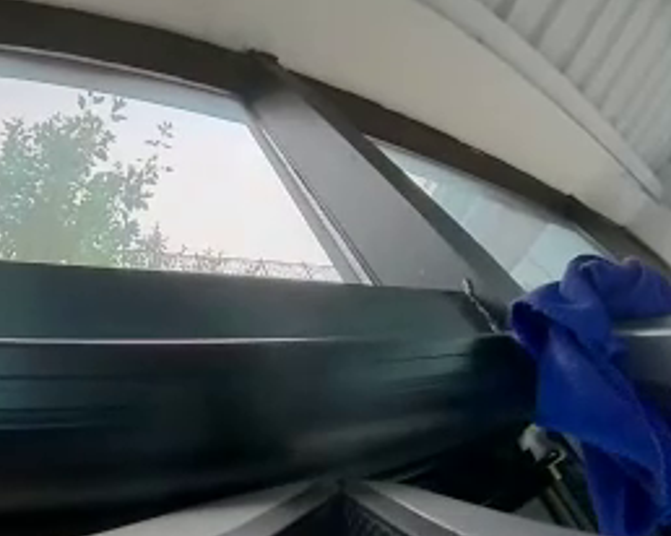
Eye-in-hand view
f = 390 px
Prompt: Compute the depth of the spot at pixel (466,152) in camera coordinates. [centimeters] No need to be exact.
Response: 129 centimetres

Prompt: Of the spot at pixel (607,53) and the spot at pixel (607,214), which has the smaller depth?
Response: the spot at pixel (607,53)

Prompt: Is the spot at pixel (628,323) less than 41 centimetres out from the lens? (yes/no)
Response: yes

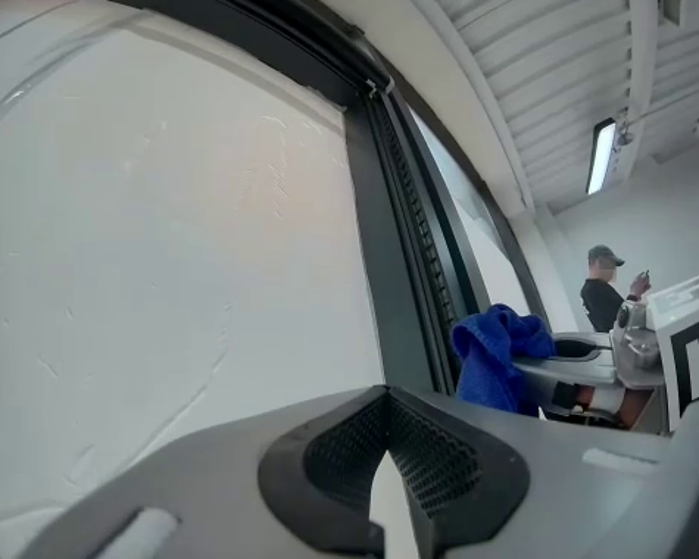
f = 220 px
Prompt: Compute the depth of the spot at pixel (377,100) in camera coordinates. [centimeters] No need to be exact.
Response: 33 centimetres

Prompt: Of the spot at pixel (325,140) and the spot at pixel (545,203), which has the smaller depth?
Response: the spot at pixel (325,140)

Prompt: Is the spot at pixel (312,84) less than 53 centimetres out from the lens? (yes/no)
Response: yes

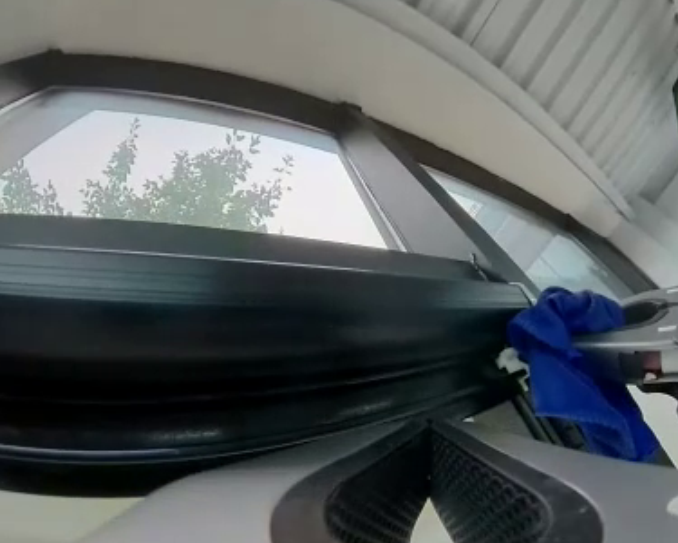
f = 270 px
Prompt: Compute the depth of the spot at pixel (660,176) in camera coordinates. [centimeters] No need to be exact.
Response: 151 centimetres

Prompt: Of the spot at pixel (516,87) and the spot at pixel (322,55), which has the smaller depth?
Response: the spot at pixel (322,55)

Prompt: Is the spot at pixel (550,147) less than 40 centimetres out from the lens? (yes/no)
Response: no

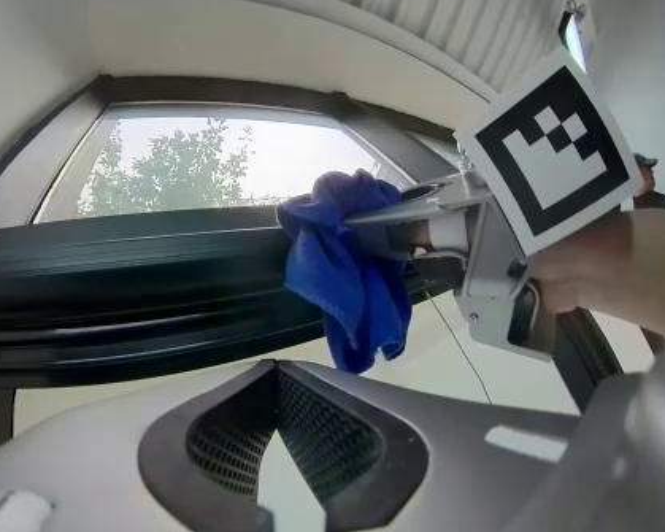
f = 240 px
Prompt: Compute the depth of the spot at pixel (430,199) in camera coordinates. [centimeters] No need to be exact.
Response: 14 centimetres

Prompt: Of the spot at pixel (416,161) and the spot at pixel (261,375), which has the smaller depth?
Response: the spot at pixel (261,375)

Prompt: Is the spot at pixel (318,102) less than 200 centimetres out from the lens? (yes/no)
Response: yes

